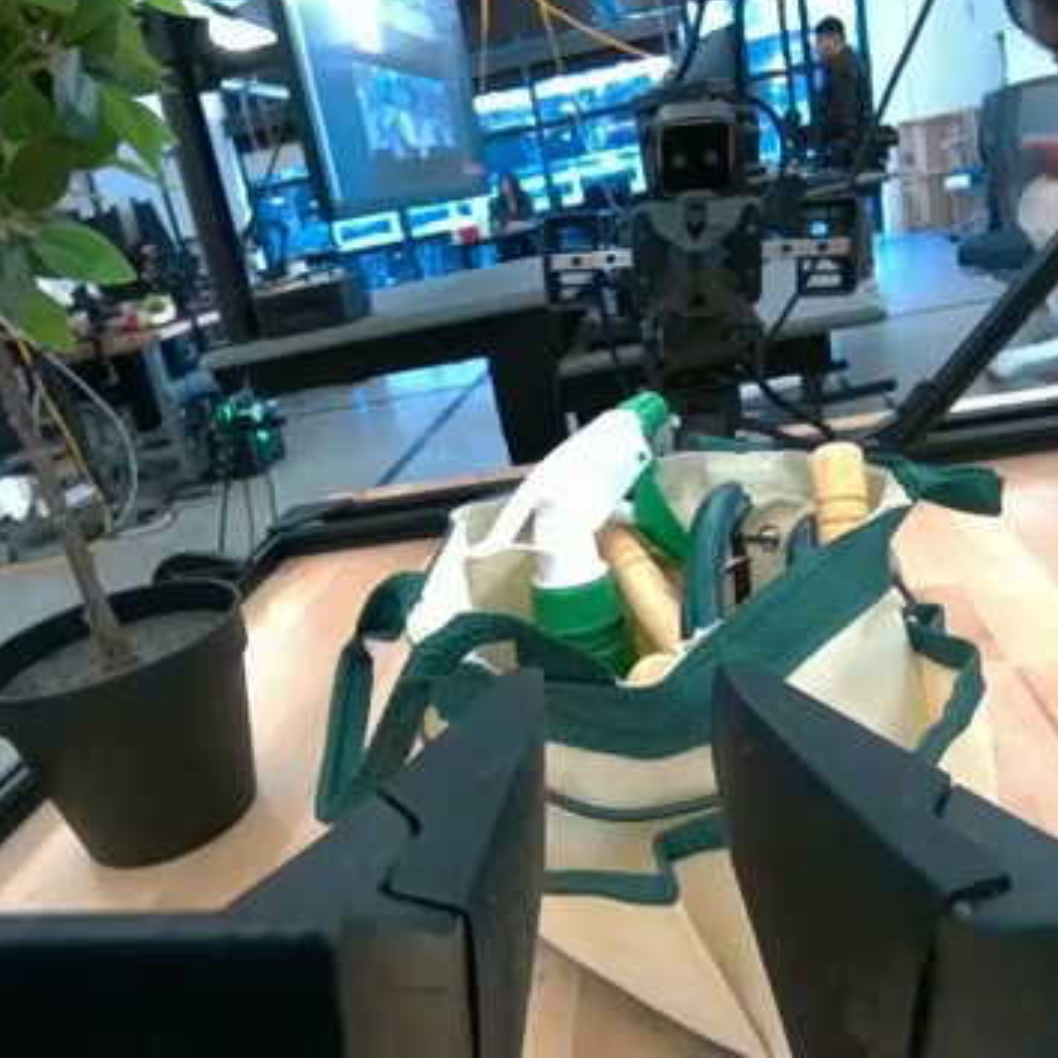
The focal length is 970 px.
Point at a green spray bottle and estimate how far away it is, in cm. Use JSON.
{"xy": [593, 566], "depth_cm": 34.2}
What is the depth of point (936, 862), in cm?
6.2
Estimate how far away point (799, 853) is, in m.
0.079
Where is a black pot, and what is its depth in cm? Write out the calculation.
Pixel: (132, 700)
Edges: (32, 764), (246, 689)
Size in pixels = √((246 − 32)² + (764 − 689)²) = 227 px
Actual size ≈ 9.4 cm
Distance from the camera = focal length × actual size / size in pixels = 970 × 9.4 / 227 = 40.2 cm
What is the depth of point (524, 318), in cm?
114.0
